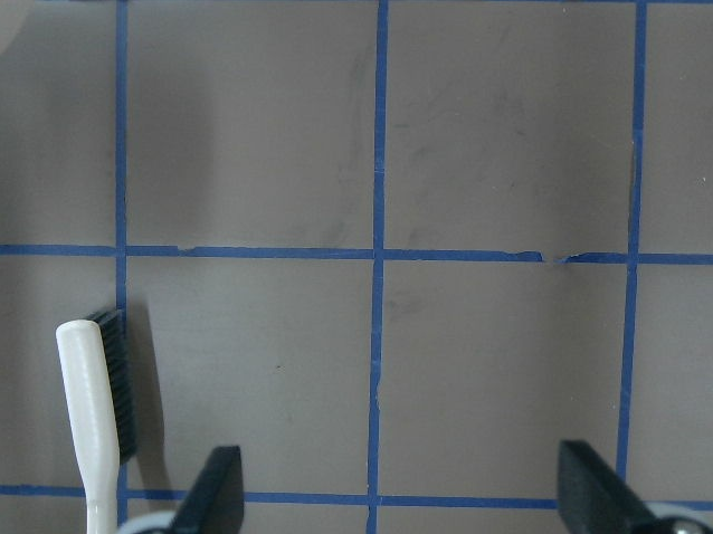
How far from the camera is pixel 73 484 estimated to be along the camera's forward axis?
511mm

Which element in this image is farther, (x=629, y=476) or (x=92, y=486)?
(x=629, y=476)

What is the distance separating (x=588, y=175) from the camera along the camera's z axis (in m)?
0.476

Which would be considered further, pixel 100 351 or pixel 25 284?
pixel 25 284

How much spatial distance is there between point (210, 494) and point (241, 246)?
38.6 centimetres

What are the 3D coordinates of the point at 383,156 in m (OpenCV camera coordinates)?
(0.026, -0.103, 0.481)

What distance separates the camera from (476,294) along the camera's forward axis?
48.6 centimetres

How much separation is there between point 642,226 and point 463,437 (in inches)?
10.25

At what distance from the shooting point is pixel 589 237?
0.479m

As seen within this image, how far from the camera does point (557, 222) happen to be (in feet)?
1.573

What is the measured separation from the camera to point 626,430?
0.490 m

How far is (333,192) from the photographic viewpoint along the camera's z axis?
484mm

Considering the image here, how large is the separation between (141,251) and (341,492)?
301 millimetres

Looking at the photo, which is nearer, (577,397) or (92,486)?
(92,486)

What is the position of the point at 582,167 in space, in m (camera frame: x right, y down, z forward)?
(0.210, -0.093, 0.475)

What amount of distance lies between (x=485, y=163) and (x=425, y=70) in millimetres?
102

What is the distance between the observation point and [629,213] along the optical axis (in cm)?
47.7

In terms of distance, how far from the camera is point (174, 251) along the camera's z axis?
49.3 cm

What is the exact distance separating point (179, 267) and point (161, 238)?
0.032 metres

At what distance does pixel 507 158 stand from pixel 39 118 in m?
0.441

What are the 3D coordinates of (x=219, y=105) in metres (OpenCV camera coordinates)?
(-0.128, -0.151, 0.482)
